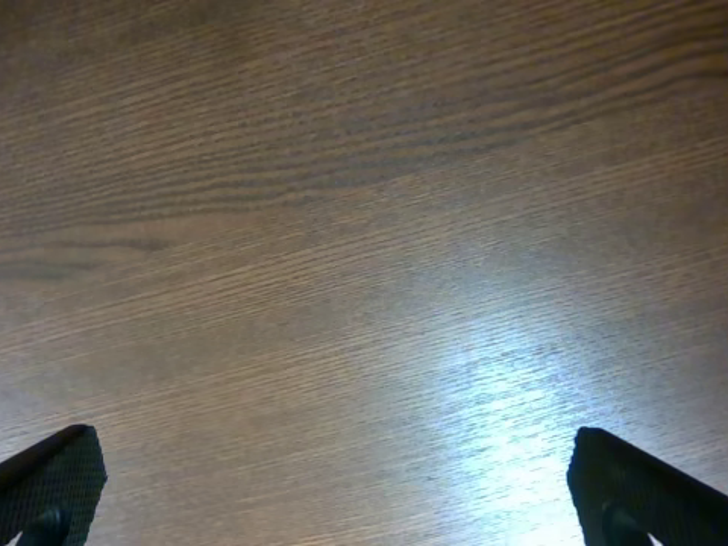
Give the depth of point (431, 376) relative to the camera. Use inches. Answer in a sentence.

Point (431, 376) has a depth from the camera of 10.1 inches.

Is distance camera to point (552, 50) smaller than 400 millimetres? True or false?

True

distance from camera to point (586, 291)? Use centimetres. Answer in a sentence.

Seen from the camera, point (586, 291) lies at a depth of 25.0 centimetres.

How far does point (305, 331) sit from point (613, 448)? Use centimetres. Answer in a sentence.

As the crow flies, point (613, 448) to point (305, 331) is 17.4 centimetres.

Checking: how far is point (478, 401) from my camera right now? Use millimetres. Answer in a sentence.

In camera coordinates, point (478, 401) has a depth of 263 millimetres.

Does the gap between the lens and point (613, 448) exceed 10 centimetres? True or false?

False

